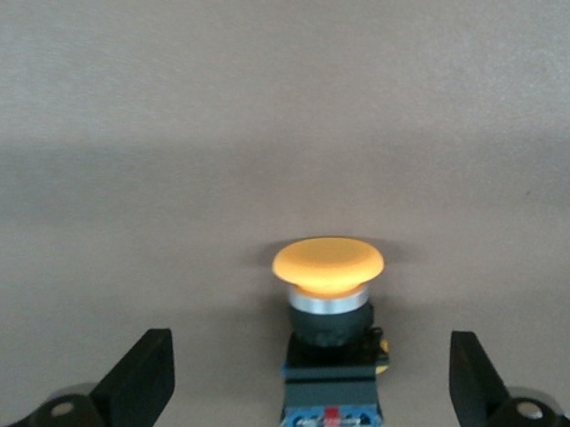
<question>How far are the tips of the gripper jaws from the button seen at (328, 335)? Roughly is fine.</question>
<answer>About 1 centimeter</answer>
